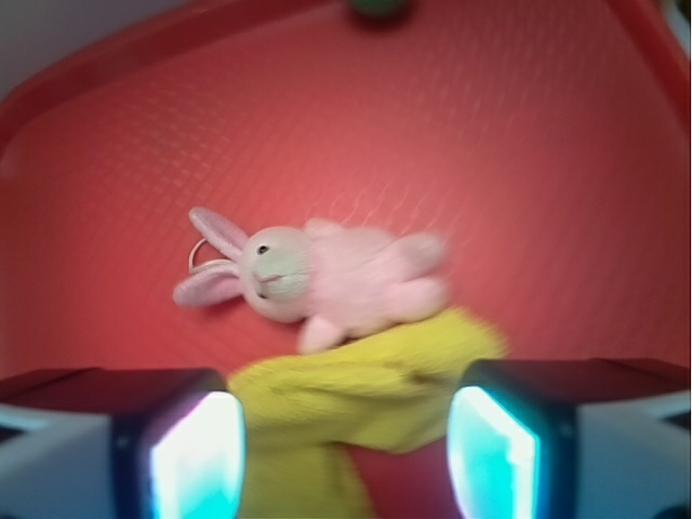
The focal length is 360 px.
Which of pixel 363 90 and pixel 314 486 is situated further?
pixel 363 90

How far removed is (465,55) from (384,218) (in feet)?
0.29

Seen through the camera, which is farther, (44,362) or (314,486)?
(44,362)

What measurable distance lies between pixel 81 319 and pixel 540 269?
20.8 centimetres

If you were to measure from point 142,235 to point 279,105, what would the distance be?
0.09m

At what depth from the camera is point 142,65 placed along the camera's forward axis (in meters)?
0.19

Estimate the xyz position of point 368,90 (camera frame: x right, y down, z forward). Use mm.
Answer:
(19, -82, 165)

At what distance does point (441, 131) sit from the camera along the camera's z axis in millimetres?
156

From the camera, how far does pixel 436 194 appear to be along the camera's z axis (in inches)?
5.95

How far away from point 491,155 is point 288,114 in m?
0.10

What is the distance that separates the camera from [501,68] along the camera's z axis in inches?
6.20

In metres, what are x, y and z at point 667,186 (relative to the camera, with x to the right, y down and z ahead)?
(0.144, -0.033, 0.137)

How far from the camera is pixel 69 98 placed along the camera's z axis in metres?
0.20

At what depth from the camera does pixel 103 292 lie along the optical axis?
0.17 meters

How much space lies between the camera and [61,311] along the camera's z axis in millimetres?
171

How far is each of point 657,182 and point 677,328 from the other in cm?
6.1

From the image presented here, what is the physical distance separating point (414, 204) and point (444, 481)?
0.351 feet

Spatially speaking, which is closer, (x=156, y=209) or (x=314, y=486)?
(x=314, y=486)

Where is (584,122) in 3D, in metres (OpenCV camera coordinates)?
(0.112, -0.062, 0.147)

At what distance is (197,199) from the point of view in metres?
0.17

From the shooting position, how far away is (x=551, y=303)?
136mm
